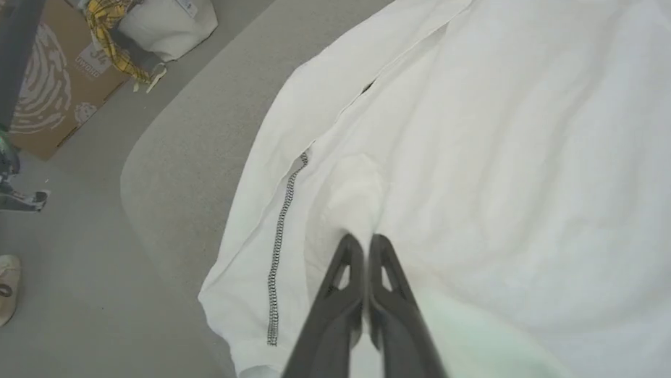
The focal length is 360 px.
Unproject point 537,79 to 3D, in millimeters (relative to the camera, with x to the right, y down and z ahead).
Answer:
(158, -86, 275)

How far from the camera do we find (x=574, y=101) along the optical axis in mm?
252

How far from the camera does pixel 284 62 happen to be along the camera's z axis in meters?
0.436

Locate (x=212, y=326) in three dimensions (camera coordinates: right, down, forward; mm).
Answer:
(-99, 111, 287)

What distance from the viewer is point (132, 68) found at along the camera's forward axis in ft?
4.583

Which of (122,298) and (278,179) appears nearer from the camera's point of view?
(278,179)

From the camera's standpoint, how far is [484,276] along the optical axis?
21.4 centimetres

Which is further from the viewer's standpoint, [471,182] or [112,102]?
[112,102]

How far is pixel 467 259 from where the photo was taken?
224 millimetres

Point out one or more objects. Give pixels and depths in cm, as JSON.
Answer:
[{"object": "garment", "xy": [540, 132], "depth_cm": 24.9}]

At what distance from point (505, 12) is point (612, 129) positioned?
0.533 feet

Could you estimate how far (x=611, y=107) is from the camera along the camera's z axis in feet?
0.784

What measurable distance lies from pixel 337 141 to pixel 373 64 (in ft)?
0.323

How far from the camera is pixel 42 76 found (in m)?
1.338

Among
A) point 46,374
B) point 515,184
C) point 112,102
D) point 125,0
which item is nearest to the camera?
point 515,184

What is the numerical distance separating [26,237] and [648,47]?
1.806 meters

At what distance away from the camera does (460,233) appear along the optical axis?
0.234 meters

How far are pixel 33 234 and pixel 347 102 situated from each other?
5.077ft
